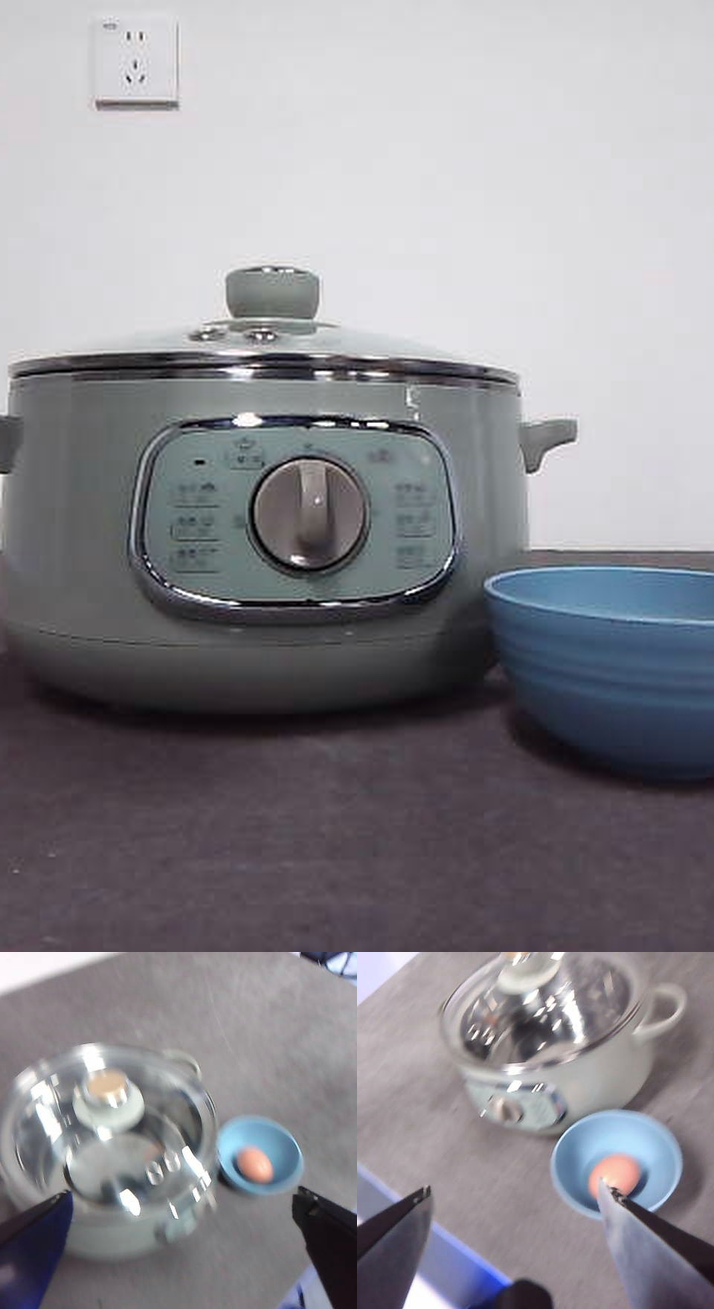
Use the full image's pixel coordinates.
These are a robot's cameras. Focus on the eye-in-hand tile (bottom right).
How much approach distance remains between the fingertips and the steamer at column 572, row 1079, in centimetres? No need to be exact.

about 21 centimetres

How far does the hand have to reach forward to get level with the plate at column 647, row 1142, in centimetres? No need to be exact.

about 21 centimetres

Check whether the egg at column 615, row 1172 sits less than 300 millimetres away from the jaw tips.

yes

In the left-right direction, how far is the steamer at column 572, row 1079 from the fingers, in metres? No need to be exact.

right by 0.05 metres

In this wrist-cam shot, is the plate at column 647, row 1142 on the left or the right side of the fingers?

right

